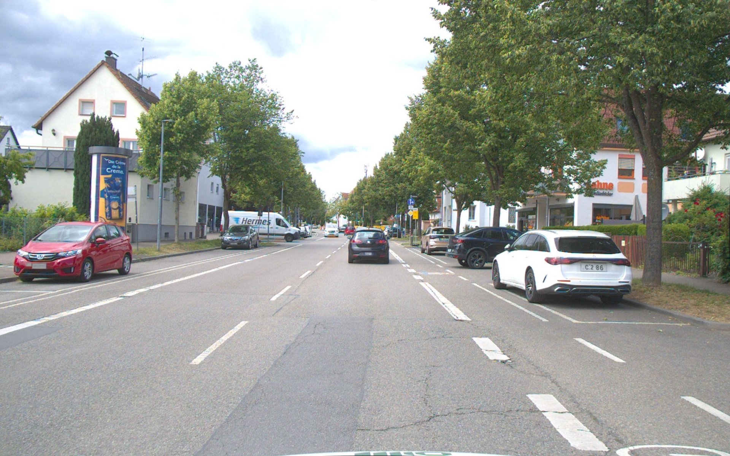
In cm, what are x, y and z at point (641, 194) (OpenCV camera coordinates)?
(1874, -194, 4259)

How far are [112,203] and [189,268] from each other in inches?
221

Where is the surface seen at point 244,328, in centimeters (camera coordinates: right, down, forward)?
(-188, 147, 909)

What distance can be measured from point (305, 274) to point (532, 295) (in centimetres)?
841

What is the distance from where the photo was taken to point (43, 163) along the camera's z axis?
121 feet

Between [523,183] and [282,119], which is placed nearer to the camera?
[523,183]

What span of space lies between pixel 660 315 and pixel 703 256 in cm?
925

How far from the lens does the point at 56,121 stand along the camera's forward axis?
40017 millimetres

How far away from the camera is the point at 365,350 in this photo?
25.0ft

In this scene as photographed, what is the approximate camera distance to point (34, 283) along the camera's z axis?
51.0 feet

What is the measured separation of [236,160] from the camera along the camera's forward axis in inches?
1676

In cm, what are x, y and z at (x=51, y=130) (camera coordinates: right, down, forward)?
(-2110, -590, 4050)

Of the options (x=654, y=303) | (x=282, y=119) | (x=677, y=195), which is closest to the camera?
(x=654, y=303)

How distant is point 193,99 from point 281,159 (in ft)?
42.4

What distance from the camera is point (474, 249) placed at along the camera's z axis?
77.8 ft

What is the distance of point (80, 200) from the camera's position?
1284 inches

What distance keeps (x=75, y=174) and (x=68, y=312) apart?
29.7 metres

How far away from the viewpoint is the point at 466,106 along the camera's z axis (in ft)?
97.2

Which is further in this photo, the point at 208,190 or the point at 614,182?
the point at 208,190

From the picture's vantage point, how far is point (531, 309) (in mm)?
11420

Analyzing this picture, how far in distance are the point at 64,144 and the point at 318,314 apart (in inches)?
1427

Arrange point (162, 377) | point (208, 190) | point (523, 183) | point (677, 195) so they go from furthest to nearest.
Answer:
point (208, 190) > point (677, 195) > point (523, 183) > point (162, 377)

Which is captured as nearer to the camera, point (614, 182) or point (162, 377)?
point (162, 377)
